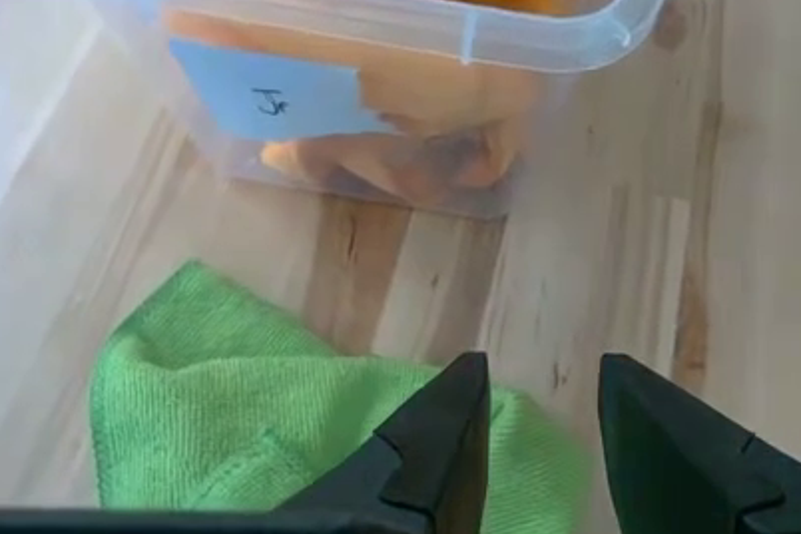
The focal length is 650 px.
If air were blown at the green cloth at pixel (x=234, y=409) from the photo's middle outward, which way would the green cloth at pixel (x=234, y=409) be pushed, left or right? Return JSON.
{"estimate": "left"}

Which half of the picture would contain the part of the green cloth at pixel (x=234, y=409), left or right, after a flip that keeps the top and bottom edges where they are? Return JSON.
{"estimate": "right"}

